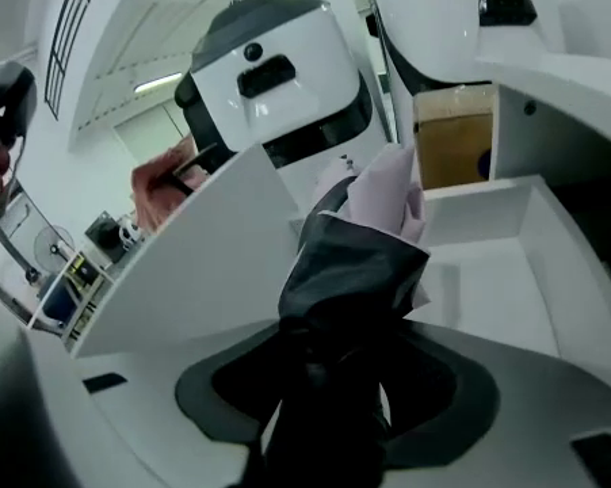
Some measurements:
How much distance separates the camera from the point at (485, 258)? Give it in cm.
~18.6cm
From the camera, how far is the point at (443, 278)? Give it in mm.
~203mm
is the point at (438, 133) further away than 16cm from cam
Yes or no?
yes
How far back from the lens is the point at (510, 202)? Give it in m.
~0.154m
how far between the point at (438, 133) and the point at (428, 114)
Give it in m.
~0.034m
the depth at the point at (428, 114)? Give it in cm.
~24.1cm
